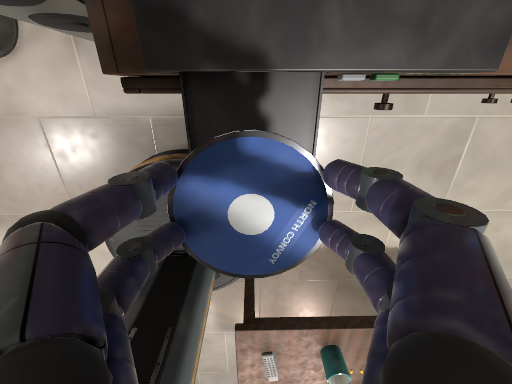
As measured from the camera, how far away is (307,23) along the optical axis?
189 millimetres

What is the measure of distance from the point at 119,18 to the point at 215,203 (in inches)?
8.88

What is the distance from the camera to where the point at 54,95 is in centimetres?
87.6

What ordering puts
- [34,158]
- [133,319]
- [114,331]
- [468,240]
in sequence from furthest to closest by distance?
[34,158]
[133,319]
[114,331]
[468,240]

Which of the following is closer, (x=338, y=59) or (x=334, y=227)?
(x=334, y=227)

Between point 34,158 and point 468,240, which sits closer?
point 468,240

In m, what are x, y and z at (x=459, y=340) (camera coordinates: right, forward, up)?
(0.035, 0.039, -0.025)

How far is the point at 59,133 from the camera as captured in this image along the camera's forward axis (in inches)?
36.82

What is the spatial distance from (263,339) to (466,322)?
3.013 ft

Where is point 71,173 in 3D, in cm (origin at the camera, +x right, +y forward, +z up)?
(-81.9, 100.8, 8.2)

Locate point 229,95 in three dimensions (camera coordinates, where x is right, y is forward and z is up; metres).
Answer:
(-0.028, 0.237, 0.100)

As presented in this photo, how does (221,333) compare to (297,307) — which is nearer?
(297,307)

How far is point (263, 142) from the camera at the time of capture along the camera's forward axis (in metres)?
0.144

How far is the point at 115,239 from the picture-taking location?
0.847 meters

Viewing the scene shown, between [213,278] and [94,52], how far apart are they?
3.040ft

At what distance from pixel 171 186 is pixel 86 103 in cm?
103.0

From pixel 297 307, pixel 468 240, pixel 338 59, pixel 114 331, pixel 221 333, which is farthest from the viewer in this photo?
pixel 221 333

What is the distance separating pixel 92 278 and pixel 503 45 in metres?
0.330

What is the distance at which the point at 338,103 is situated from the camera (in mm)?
906

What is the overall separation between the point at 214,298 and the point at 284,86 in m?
1.366

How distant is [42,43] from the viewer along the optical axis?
80.5 centimetres

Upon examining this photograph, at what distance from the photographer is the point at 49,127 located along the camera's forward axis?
3.034ft

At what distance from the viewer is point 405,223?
88 mm
